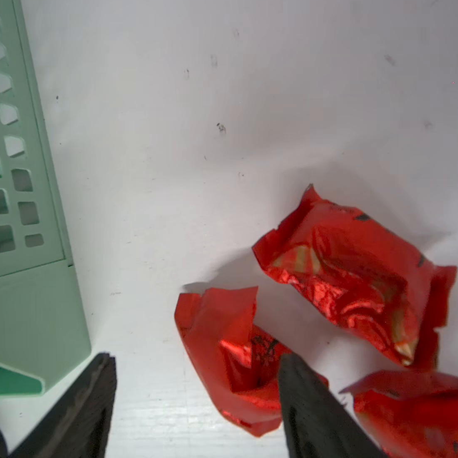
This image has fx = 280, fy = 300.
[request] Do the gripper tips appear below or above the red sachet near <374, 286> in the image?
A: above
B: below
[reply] B
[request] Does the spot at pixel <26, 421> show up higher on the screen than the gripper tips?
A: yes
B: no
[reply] B
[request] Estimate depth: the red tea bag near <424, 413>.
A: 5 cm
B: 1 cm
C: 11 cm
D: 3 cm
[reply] C
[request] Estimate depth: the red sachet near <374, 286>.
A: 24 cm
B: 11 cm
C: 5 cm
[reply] B
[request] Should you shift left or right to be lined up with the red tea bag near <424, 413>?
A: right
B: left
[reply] A
